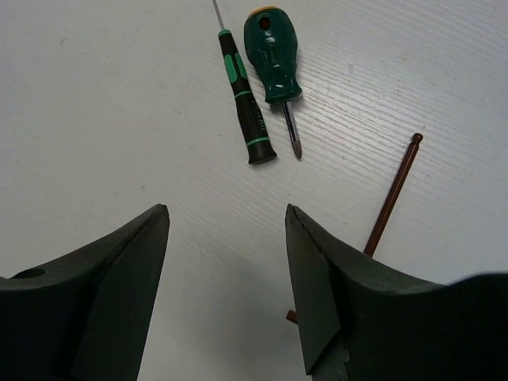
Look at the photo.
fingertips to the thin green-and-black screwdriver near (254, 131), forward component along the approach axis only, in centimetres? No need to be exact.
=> 9
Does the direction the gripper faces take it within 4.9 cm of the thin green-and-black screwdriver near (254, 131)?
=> yep
